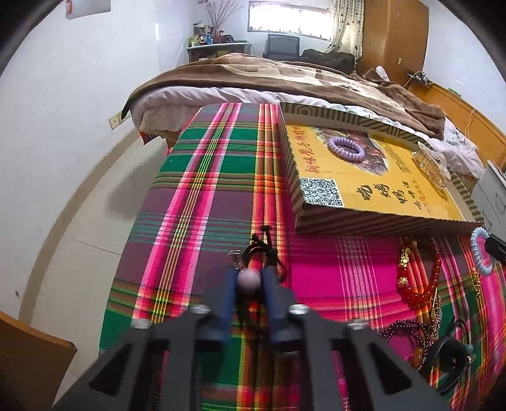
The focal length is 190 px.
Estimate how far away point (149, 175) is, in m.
0.989
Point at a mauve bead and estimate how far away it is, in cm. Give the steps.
Position in the image: (249, 281)
Edges: (249, 268), (249, 294)
Size in the image = 294 - 268 = 26 px
Real size: about 1.6 cm
Distance from the camera = focal length * real size / size in the image = 190 * 1.6 / 26 = 11.7 cm
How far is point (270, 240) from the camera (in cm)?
14.9
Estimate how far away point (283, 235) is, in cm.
15.2
